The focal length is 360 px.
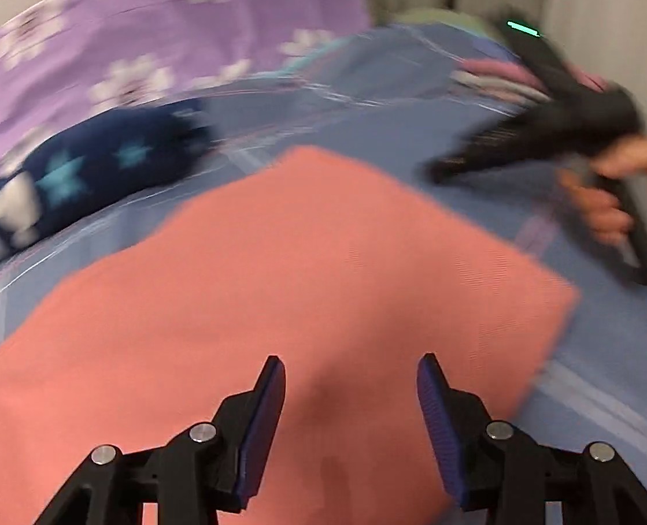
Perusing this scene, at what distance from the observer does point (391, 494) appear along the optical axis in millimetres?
122

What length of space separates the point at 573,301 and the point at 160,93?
998 millimetres

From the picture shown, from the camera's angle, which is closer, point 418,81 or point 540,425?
point 540,425

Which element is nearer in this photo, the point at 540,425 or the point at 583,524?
the point at 583,524

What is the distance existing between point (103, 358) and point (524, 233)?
306 millimetres

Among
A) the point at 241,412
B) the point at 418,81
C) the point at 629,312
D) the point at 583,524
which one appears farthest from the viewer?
the point at 418,81

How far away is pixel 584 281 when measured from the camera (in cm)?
20.4

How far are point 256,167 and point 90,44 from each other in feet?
2.807

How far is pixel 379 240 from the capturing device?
236 millimetres

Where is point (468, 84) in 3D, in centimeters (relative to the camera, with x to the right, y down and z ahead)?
(25.1, -32.1, 53.9)

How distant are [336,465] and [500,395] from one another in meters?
0.085

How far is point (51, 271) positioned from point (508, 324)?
1.179 ft

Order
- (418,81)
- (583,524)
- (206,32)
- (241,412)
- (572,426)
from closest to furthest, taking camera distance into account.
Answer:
(583,524) < (241,412) < (572,426) < (418,81) < (206,32)

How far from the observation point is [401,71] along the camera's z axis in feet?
2.180

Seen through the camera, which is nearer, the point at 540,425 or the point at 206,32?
the point at 540,425

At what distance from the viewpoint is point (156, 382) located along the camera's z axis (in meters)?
0.170

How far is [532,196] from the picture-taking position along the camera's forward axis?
0.272 m

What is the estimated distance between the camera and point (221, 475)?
0.062 metres

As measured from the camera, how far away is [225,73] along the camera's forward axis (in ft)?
2.913

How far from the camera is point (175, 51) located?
0.813 meters

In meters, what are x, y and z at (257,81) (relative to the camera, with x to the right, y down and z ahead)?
(-0.162, -0.427, 0.754)

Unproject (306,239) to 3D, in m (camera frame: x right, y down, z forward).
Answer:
(-0.012, -0.016, 0.246)

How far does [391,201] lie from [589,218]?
5.68 inches
